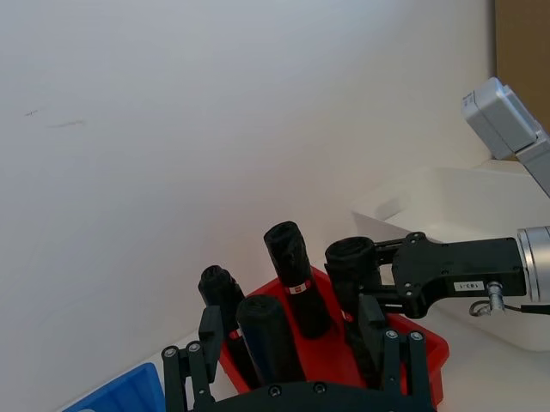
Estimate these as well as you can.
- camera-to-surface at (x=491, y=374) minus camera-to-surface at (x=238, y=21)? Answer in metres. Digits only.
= -0.147
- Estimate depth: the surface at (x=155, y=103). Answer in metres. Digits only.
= 0.456
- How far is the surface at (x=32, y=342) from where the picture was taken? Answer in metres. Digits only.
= 0.430
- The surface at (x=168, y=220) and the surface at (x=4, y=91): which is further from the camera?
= surface at (x=168, y=220)
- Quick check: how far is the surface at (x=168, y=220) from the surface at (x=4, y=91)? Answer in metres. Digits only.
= 0.240
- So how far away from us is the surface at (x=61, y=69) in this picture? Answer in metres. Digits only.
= 0.401
